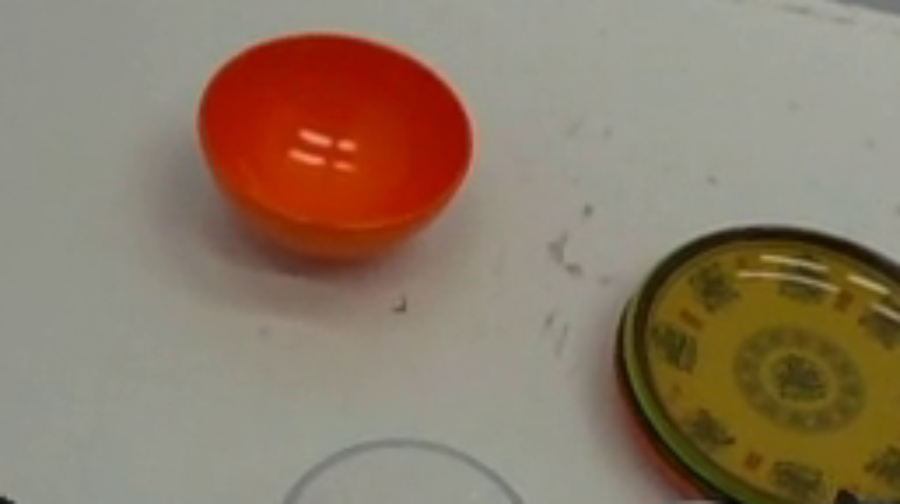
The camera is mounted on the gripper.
**Question:** Across the image, toward the yellow patterned plate at pixel [796, 372], which way does the small orange bowl at pixel [337, 141] need to go? Left or right?
**Answer:** right

**Question:** Can you confirm whether the small orange bowl at pixel [337, 141] is wider than 0.056m? Return a boolean.
**Answer:** True

**Question:** If you start at the yellow patterned plate at pixel [796, 372] and move toward the small orange bowl at pixel [337, 141] in the picture, do you go down or up?
**Answer:** up

